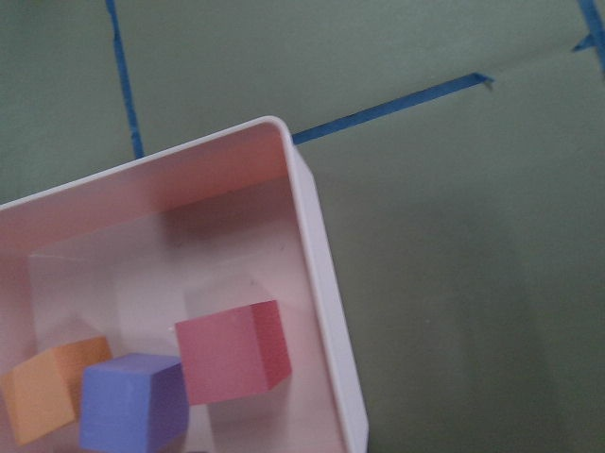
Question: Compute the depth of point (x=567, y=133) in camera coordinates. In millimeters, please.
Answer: ~328 mm

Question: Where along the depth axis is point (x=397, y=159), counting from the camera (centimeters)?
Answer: ~35.9 cm

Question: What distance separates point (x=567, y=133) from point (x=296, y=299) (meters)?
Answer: ~0.246 m

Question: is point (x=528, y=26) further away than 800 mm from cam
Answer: no

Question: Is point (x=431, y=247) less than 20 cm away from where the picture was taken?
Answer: no

